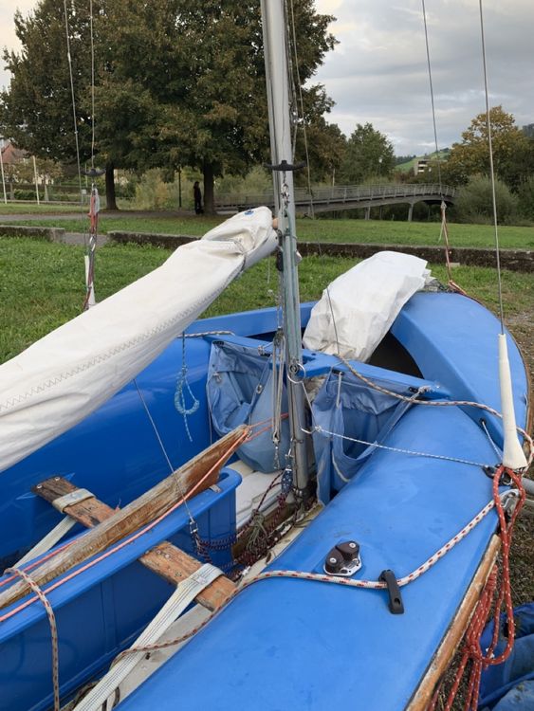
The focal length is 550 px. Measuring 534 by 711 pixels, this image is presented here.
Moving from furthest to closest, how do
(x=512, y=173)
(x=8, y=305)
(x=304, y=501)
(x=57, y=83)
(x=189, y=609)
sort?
(x=512, y=173) > (x=57, y=83) > (x=8, y=305) > (x=304, y=501) > (x=189, y=609)

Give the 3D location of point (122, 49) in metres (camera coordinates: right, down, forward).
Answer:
(-4.20, -8.92, 16.09)

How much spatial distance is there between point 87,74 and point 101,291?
1721cm

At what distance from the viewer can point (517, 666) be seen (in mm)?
1965

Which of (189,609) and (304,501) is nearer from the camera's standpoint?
(189,609)

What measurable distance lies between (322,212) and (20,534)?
1129 inches

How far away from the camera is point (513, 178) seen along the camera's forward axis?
37.9 metres

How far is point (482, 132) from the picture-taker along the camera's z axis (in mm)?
37906

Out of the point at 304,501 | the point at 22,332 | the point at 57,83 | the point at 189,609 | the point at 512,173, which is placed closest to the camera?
the point at 189,609

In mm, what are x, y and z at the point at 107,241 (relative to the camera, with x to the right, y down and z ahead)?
(-3420, -2453, 11852)

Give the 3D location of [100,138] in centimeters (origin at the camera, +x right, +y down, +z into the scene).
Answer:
(-551, -716, 1823)

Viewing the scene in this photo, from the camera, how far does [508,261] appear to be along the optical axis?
30.0ft

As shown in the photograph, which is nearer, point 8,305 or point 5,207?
point 8,305

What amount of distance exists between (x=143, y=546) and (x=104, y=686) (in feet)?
1.32

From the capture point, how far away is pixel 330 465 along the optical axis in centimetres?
256

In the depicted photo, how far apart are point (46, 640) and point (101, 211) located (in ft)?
73.0

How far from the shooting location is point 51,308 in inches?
231

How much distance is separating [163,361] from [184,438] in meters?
0.43

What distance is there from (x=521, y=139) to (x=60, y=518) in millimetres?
43502

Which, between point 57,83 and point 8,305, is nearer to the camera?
point 8,305

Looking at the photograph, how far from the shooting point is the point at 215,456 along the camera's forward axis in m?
1.92

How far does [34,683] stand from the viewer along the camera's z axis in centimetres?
159

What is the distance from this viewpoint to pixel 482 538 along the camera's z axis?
1615mm
